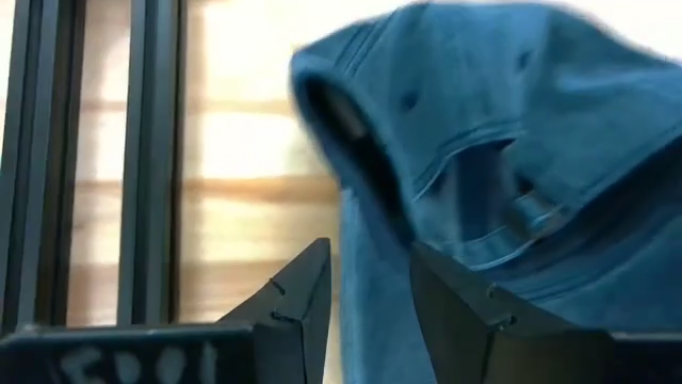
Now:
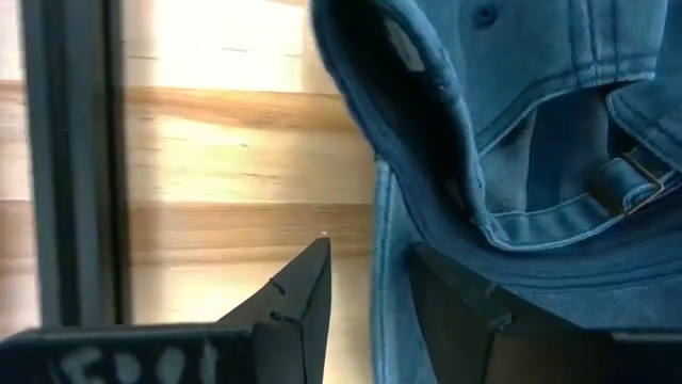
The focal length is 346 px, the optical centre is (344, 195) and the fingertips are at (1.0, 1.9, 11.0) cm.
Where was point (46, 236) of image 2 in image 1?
[125, 281]
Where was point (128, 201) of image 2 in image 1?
[180, 262]
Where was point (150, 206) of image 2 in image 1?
[194, 265]
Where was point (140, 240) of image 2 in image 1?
[186, 292]
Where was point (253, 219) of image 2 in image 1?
[261, 272]
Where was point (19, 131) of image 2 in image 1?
[115, 216]
